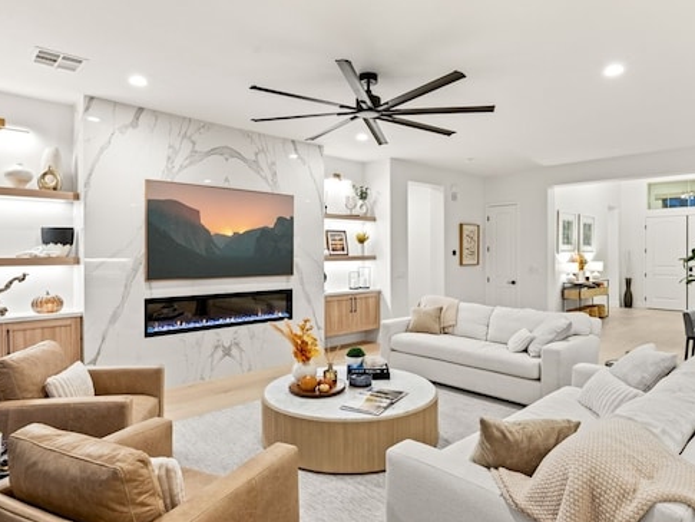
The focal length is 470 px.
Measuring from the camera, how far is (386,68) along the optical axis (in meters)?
3.55

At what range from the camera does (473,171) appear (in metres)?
8.10

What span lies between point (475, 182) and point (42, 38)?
6926 mm

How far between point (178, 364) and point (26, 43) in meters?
3.23

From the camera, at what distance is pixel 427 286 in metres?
8.17

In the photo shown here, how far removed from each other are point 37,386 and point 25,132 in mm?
2860

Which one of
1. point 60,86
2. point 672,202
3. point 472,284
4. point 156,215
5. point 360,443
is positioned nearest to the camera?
point 360,443

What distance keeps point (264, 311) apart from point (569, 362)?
11.4ft

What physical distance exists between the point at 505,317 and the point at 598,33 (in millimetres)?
2912

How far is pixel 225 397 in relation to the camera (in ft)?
15.2

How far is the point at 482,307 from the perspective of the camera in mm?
5332

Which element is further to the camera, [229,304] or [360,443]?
[229,304]

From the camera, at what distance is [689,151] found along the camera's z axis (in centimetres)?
605

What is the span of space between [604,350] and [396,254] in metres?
3.23

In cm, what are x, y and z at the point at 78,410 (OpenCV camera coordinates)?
(-151, 84, 269)

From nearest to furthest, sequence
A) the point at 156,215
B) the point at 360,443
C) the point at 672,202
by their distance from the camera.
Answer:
1. the point at 360,443
2. the point at 156,215
3. the point at 672,202

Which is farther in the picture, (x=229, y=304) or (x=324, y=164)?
(x=324, y=164)

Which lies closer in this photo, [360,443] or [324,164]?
[360,443]

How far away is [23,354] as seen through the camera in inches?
115

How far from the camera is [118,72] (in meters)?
3.75

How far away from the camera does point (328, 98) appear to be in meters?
4.32

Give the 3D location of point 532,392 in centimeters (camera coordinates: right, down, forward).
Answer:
(165, 116, 414)

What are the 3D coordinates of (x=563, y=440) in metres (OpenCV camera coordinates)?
(0.81, 0.67, 1.75)
